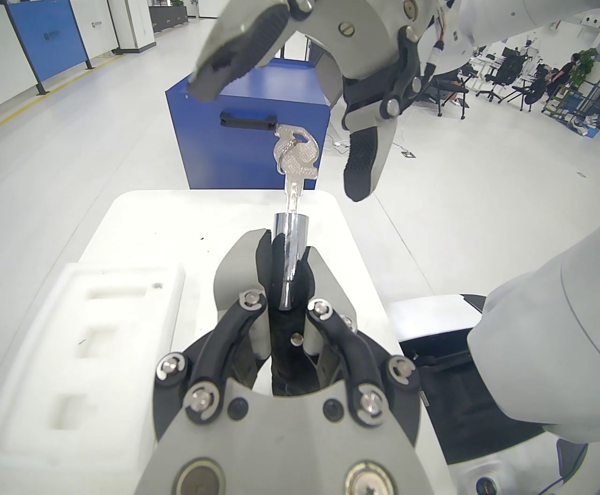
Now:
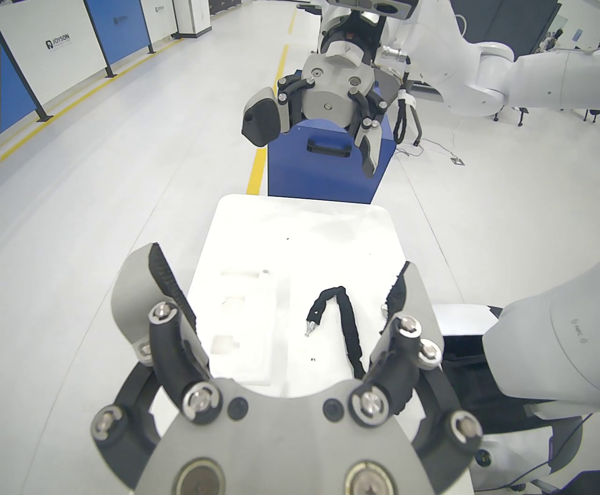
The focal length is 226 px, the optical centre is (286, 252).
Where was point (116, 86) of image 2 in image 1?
[47, 102]
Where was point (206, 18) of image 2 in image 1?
[148, 33]
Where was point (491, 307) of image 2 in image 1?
[465, 295]
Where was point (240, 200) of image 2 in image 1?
[143, 197]
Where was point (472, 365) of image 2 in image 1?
[456, 367]
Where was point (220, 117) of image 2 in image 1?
[160, 125]
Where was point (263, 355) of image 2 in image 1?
[130, 423]
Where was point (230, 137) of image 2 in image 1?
[171, 145]
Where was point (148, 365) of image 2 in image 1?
on the gripper
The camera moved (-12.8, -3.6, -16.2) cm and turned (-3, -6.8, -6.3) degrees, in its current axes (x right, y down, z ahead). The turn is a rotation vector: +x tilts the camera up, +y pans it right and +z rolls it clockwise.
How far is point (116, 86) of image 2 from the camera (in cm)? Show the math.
Same point in image 1: (47, 102)
Lens distortion: too large to triangulate
Estimated depth ≈ 289.8 cm
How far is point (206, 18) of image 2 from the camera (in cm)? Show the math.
Same point in image 1: (148, 33)
Lens distortion: too large to triangulate
Estimated depth ≈ 476.7 cm
